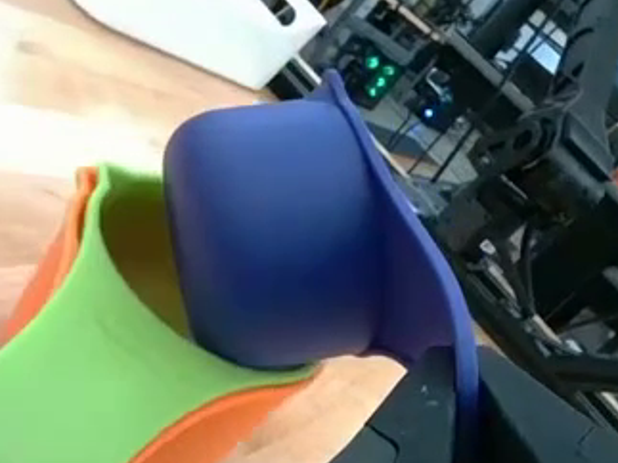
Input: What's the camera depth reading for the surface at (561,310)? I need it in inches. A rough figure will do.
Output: ~34 inches
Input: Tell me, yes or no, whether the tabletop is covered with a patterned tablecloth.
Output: No, it's bare wood.
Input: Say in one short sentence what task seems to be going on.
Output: The robot seems to be nesting or stacking cups.
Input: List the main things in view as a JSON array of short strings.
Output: ["blue cup", "green cup", "orange cup", "white container", "wooden tabletop", "black robotic equipment", "black gripper"]
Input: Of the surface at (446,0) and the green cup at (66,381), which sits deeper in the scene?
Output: The surface at (446,0)
